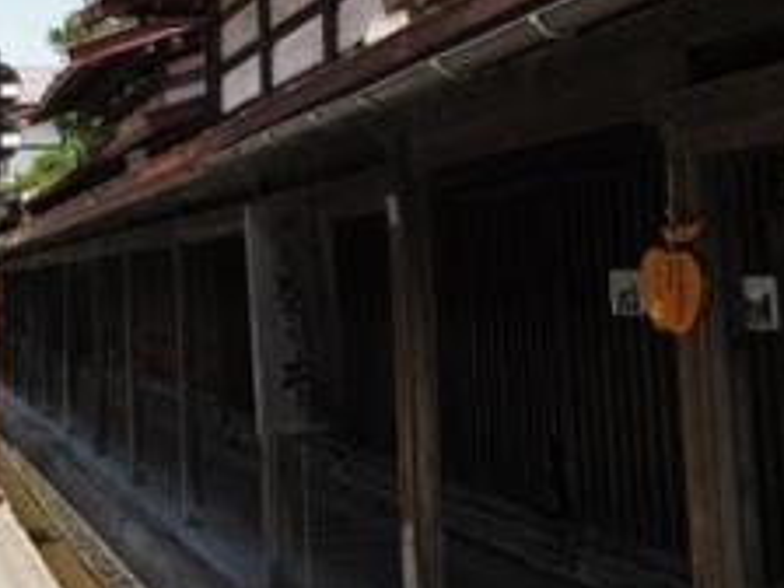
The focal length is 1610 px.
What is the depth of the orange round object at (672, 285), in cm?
480.5
